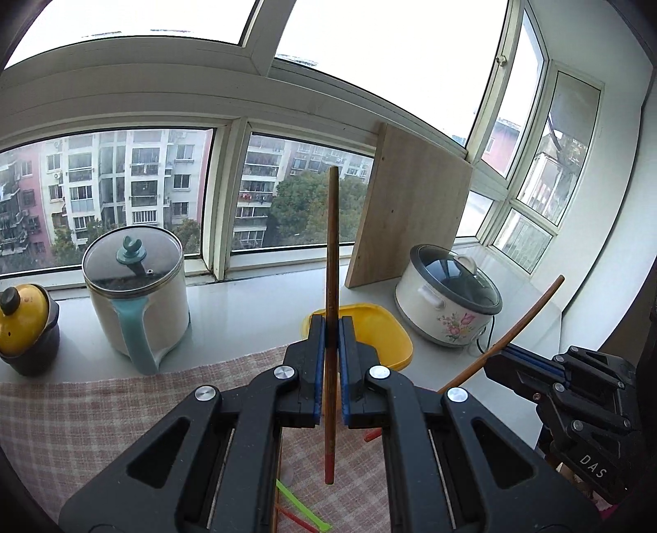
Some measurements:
### what is distance of the spot at x=465, y=85 to the camera
Give it in meters. Leave out the unit.
0.668

### Distance of the spot at x=416, y=374 from camera < 1 m? (Y/N)
Y

### the spot at x=210, y=222 further than 0.25 m from cam
(Y/N)
Y

